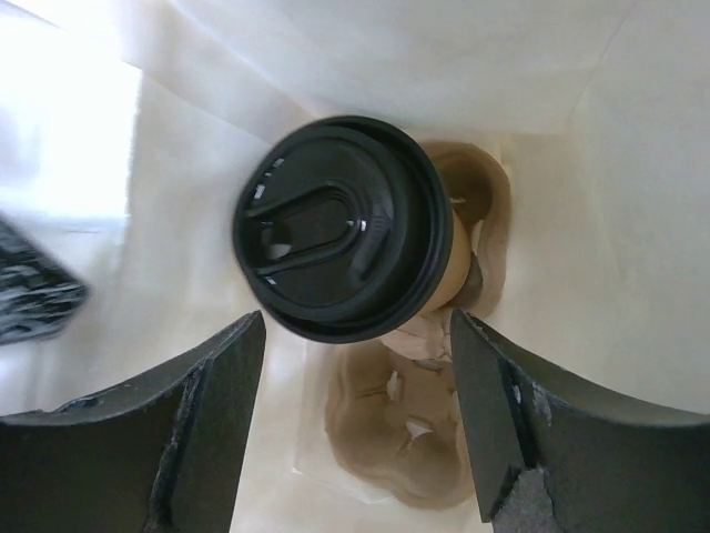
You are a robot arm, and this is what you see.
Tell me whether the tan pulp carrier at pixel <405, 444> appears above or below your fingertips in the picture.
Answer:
below
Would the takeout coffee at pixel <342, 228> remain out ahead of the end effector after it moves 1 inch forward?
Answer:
yes
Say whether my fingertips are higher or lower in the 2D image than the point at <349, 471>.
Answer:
higher
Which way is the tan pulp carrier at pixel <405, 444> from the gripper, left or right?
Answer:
right
